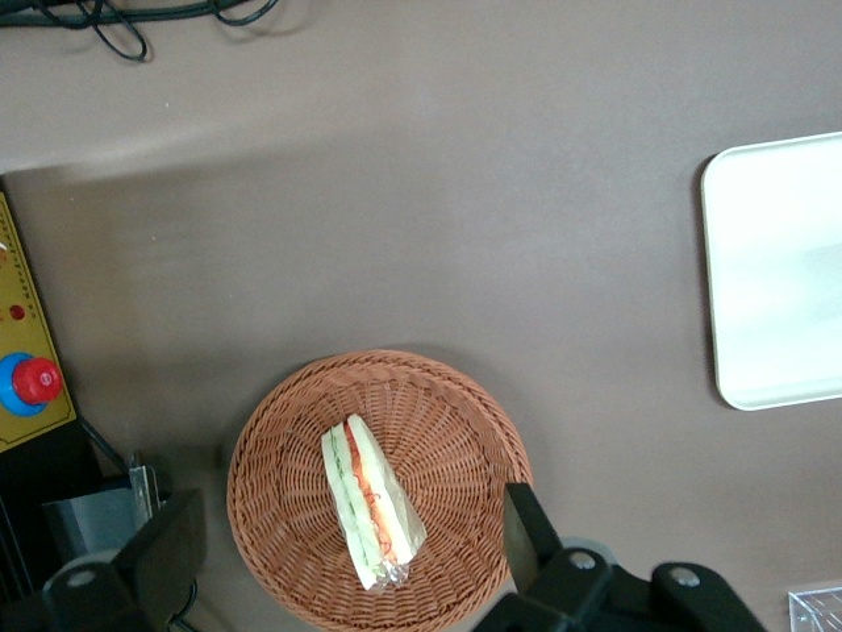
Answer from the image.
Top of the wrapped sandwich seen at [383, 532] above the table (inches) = 5.1
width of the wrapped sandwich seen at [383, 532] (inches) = 2.6
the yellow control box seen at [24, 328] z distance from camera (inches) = 18.6
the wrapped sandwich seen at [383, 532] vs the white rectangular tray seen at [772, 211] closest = wrapped sandwich
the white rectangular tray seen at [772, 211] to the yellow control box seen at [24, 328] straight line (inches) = 28.8
